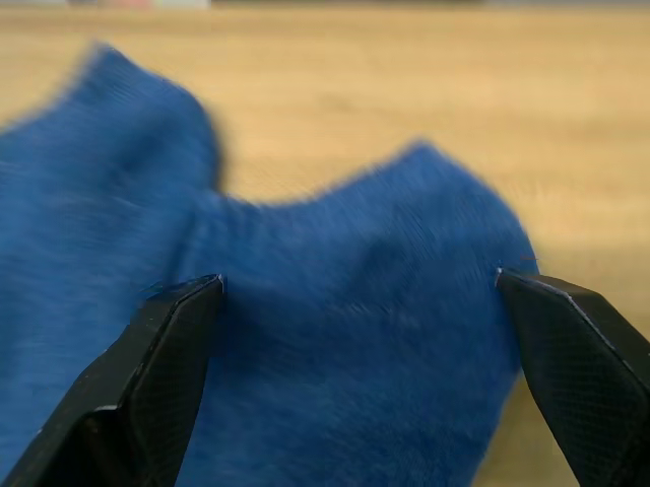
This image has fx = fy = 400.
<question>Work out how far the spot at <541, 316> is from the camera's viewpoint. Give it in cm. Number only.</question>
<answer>8.2</answer>
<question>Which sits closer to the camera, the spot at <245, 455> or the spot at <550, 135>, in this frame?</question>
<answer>spot at <245, 455></answer>
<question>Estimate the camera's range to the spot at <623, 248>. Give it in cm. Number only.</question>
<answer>11.4</answer>
